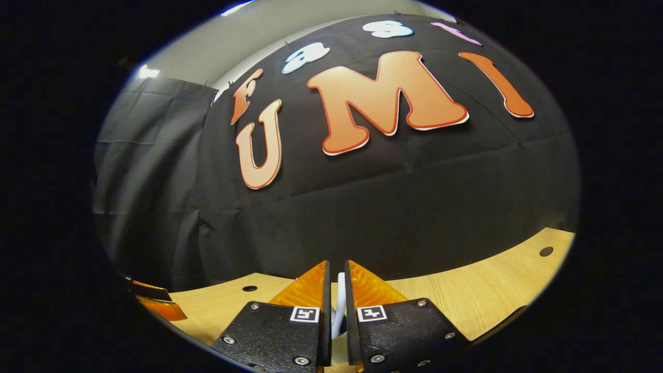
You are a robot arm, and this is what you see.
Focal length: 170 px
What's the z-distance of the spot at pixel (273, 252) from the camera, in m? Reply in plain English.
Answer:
The spot at pixel (273, 252) is at a depth of 0.504 m.
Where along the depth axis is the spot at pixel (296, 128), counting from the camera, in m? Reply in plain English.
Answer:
The distance between the lens and the spot at pixel (296, 128) is 0.423 m.
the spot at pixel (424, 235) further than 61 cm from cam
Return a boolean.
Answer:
False
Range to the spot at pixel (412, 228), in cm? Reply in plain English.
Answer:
The spot at pixel (412, 228) lies at roughly 31.4 cm from the camera.
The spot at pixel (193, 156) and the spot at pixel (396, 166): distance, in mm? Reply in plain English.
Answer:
A straight line from the spot at pixel (193, 156) to the spot at pixel (396, 166) would be 891 mm long.
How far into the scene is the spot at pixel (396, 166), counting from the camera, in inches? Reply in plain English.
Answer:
The z-distance from the camera to the spot at pixel (396, 166) is 12.5 in.
